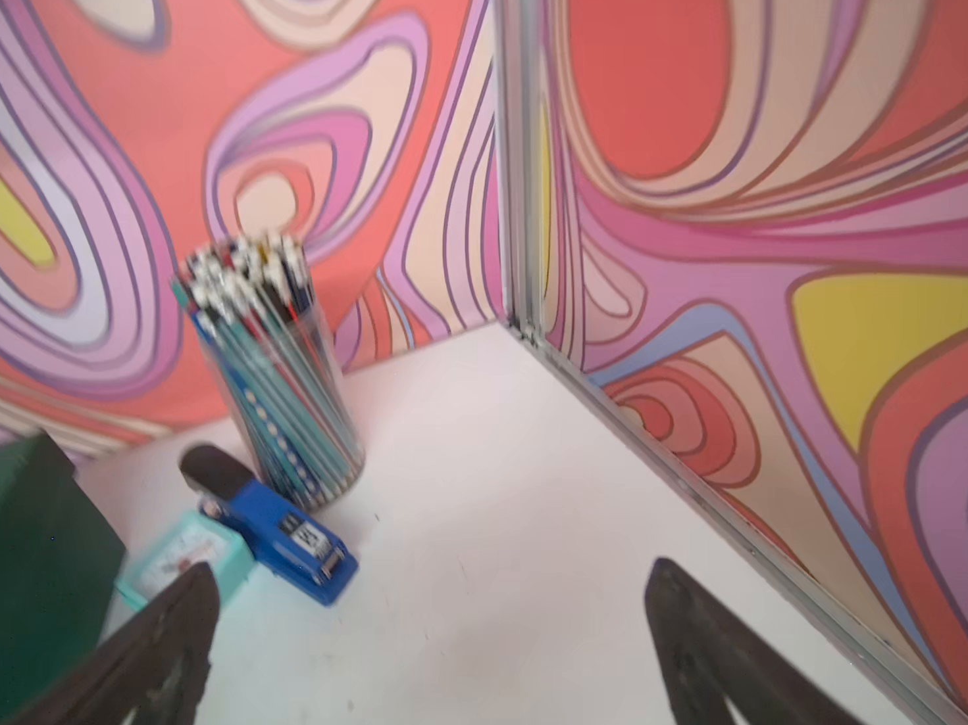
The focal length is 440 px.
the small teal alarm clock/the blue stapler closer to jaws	The blue stapler.
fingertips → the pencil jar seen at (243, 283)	21.3 cm.
